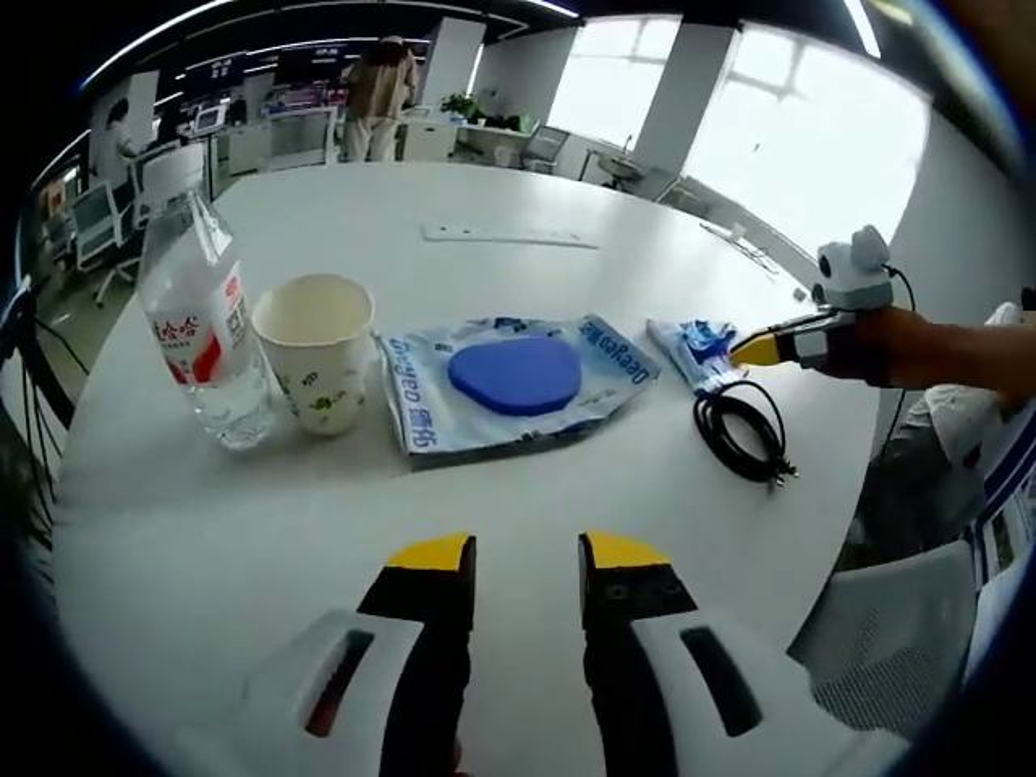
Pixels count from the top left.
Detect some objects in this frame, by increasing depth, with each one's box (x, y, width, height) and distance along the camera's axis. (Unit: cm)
white paper cup: [251, 274, 123, 161], 18.0 cm
blue oval object: [448, 337, 133, 79], 25.7 cm
coiled black cable: [694, 380, 104, 106], 29.9 cm
white plastic strip: [422, 225, 177, 24], 42.2 cm
gray mesh chair: [625, 167, 53, 35], 139.9 cm
gray mesh chair: [654, 178, 55, 41], 195.2 cm
green potted plant: [440, 92, 39, 31], 252.1 cm
gray mesh chair: [520, 125, 50, 50], 259.7 cm

